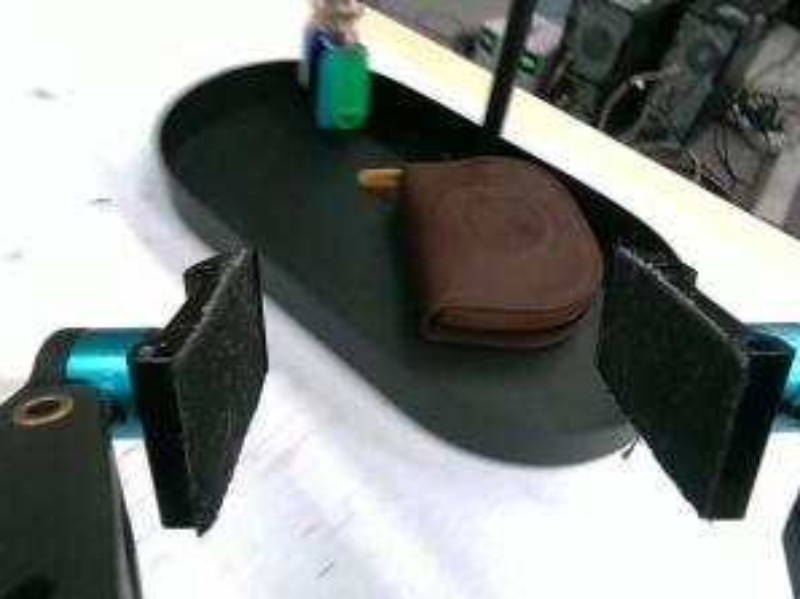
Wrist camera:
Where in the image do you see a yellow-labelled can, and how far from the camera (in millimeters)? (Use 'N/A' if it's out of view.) N/A
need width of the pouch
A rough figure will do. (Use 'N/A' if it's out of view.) approximately 86 mm
